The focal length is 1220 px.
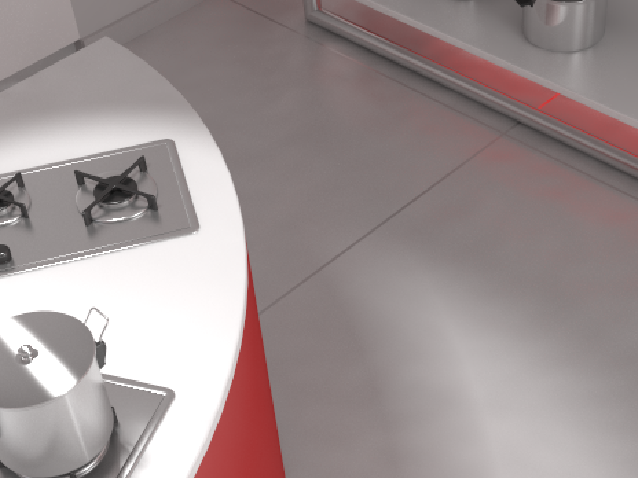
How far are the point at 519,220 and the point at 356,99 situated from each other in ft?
2.62

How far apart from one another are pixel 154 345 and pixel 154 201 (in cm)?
34

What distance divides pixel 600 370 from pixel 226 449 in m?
1.39

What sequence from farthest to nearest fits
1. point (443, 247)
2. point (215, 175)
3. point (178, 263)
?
point (443, 247) > point (215, 175) > point (178, 263)

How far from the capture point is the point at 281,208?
3643mm

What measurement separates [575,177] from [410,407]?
3.34ft

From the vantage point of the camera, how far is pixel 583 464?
284 centimetres

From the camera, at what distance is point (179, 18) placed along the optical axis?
450cm

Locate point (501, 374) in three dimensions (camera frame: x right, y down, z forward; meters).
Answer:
(0.46, 0.35, 3.08)

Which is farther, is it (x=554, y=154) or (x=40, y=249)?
(x=554, y=154)

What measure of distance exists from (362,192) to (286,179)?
246mm

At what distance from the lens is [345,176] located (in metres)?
3.73

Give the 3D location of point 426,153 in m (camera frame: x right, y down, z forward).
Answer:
(0.34, -0.27, 3.79)

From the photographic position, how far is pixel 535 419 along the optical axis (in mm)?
2959

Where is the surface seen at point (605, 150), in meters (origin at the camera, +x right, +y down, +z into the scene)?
(0.86, -0.27, 3.64)

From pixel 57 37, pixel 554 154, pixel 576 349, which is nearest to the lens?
pixel 576 349

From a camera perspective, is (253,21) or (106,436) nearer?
(106,436)

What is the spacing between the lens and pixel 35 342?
1.76m

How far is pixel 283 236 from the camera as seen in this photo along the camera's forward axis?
11.6ft

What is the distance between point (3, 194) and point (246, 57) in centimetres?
205

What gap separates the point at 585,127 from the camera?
3.82 m

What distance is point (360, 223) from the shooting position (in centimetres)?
356

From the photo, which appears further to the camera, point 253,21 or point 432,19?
point 253,21
